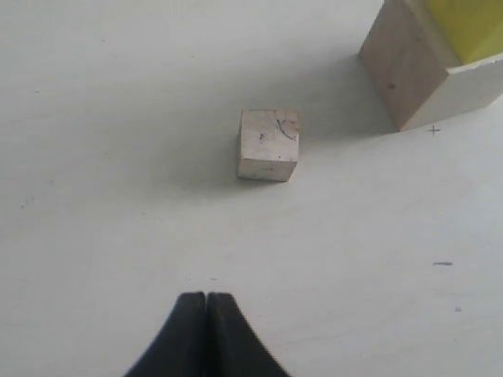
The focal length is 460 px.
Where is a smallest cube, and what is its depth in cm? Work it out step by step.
Pixel: (267, 157)
Endpoints: (266, 180), (271, 110)
Span in the image = sqrt((271 - 266)^2 + (180 - 110)^2) = 70 px
True span: about 5.2 cm
Distance = focal length * true span / span in the image = 460 * 5.2 / 70 = 34.2 cm
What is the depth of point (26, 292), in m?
0.326
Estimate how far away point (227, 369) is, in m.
0.081
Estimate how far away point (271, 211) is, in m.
0.345
